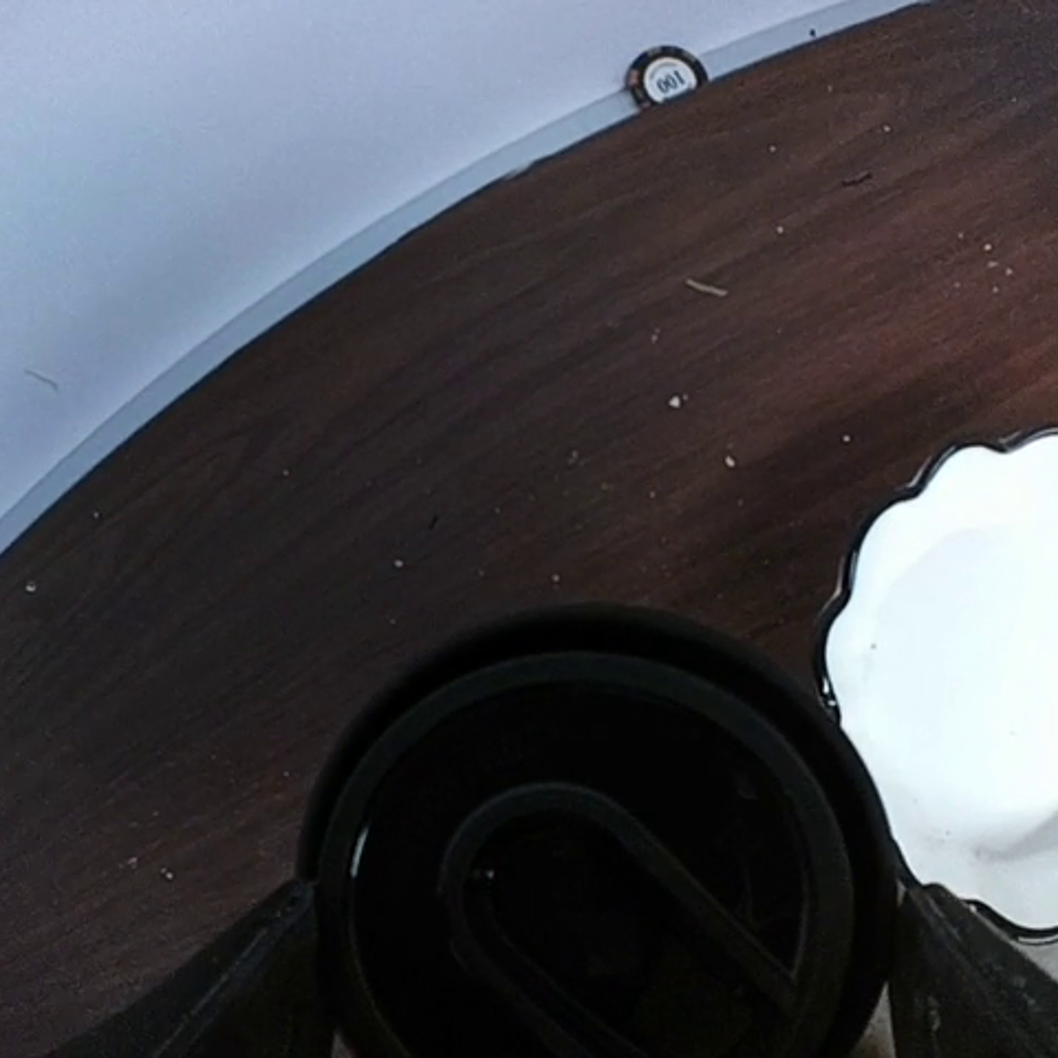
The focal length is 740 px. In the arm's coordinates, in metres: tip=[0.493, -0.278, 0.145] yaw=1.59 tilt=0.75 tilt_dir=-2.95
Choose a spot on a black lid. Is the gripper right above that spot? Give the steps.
Black lid: at (594, 838)
Going straight down, the gripper lands at: (614, 936)
Error right in the picture ≈ -0.002 m
Error up in the picture ≈ 0.014 m
Picture right, in the arm's axes = (cos(yaw), sin(yaw)) = (cos(1.59), sin(1.59)) = (-0.019, 1.000)
Picture up, in the arm's axes = (-sin(yaw), cos(yaw)) = (-1.000, -0.019)
Move = error right × picture right + error up × picture up = -0.002 × (-0.019, 1.000) + 0.014 × (-1.000, -0.019) = (-0.014, -0.002) m
Target = tip + move = (0.493, -0.278) + (-0.014, -0.002) = (0.479, -0.280) m
Distance to move = √((-0.014)² + (-0.002)²) = 0.014 m
Lined up (within 0.02 m)? 0.014 < 0.02, so yes
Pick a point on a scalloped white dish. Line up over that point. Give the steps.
Scalloped white dish: at (1039, 677)
Going straight down, the gripper lands at: (614, 936)
Error right in the picture ≈ 0.114 m
Error up in the picture ≈ 0.047 m
Picture right, in the arm's axes = (cos(yaw), sin(yaw)) = (cos(1.59), sin(1.59)) = (-0.019, 1.000)
Picture up, in the arm's axes = (-sin(yaw), cos(yaw)) = (-1.000, -0.019)
Move = error right × picture right + error up × picture up = 0.114 × (-0.019, 1.000) + 0.047 × (-1.000, -0.019) = (-0.049, 0.113) m
Target = tip + move = (0.493, -0.278) + (-0.049, 0.113) = (0.444, -0.165) m
Distance to move = √((-0.049)² + 0.113²) = 0.123 m
Lined up before moving (within 0.02 m)? 0.123 ≥ 0.02, so no
